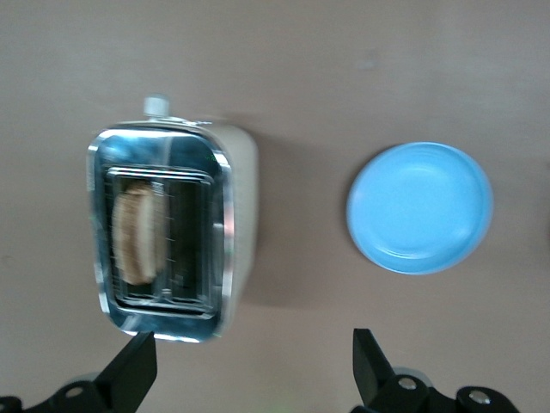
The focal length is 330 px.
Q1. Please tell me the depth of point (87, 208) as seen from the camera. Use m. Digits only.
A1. 0.549

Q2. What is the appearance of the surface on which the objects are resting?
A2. The objects are resting on a plain, greyish-brown surface.

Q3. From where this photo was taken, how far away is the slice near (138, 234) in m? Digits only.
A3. 0.314

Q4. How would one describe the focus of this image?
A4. Somewhat blurred

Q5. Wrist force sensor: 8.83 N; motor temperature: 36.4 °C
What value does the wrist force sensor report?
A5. The wrist force sensor reports 8.83 N.

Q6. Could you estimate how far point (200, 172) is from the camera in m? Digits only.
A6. 0.331

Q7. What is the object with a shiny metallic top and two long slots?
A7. The object is a toaster.

